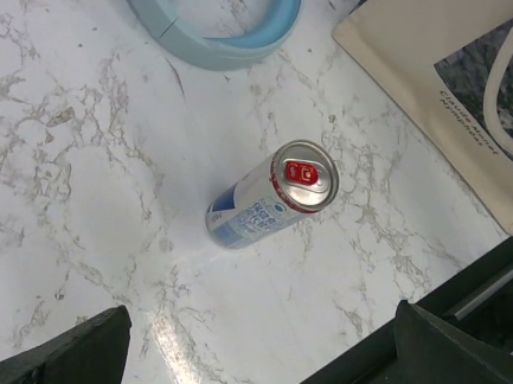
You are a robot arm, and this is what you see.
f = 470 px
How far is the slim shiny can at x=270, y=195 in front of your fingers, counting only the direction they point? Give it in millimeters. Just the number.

153

